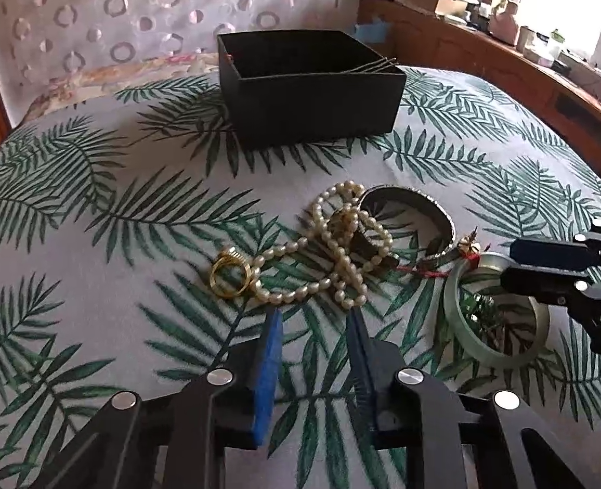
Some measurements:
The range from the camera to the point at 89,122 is 0.245m.
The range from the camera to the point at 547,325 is 0.136m.
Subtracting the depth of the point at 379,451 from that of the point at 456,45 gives 1.120m.
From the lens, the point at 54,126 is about 0.243m away.
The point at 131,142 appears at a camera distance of 0.222m.
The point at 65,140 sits 0.226m from the camera.
